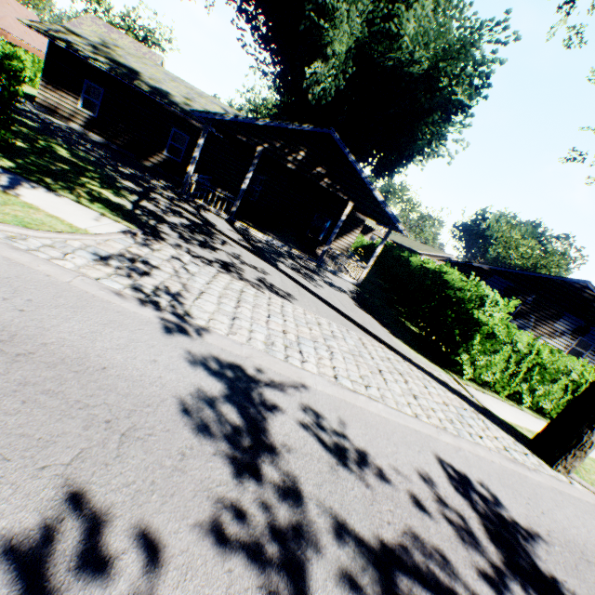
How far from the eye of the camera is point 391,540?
9.94ft

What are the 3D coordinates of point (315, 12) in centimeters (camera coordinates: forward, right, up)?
(1961, 119, 1878)

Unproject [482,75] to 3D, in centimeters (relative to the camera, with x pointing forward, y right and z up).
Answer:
(1661, 1035, 1238)

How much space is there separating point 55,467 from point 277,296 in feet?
20.4

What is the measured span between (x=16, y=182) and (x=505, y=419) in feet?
42.1

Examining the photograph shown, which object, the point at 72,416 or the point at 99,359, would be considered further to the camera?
the point at 99,359

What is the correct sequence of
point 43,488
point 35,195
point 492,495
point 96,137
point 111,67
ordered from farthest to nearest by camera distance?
point 96,137 → point 111,67 → point 35,195 → point 492,495 → point 43,488

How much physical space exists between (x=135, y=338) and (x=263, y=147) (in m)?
12.4

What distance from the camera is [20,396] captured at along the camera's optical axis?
2.50 m

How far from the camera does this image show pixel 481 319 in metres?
9.55

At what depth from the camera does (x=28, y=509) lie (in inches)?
75.0

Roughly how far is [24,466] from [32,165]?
898 cm

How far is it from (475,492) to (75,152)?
52.5ft

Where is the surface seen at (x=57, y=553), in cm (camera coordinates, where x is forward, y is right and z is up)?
(180, -145, -155)

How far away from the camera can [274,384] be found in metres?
4.41

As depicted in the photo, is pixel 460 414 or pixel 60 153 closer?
pixel 460 414

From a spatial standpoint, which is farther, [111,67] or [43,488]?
[111,67]

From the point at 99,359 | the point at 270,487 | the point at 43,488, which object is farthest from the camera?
the point at 99,359

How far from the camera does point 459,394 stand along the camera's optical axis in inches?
321

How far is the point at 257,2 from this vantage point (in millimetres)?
25375

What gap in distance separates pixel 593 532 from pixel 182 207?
47.6 feet

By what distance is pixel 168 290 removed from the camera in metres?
5.35

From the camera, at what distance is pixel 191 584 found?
1.98m
